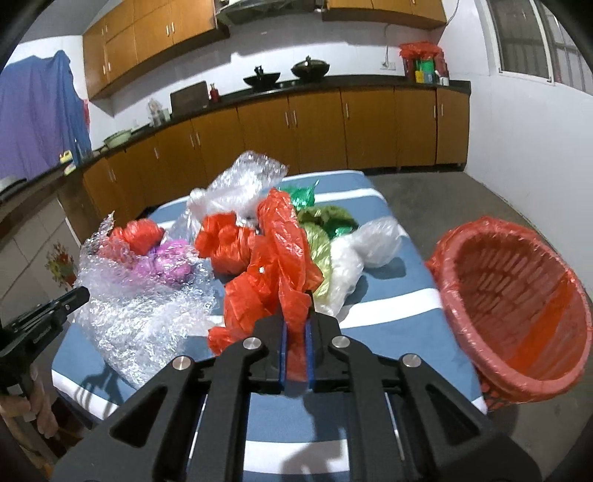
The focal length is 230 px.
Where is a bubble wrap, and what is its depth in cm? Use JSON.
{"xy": [237, 191], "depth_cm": 34.5}
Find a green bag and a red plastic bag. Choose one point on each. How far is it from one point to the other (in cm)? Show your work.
Green bag: at (320, 246), depth: about 24.3 cm
Red plastic bag: at (223, 241), depth: about 26.8 cm
Difference in the image plane: about 11.4 cm
Depth difference = 26.8 - 24.3 = 2.5 cm
Straight-line distance = sqrt(difference in the image plane^2 + depth difference^2) = sqrt(11.4^2 + 2.5^2) = 11.7 cm
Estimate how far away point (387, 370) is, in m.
0.065
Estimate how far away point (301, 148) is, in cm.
161.8
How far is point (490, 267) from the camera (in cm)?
28.4
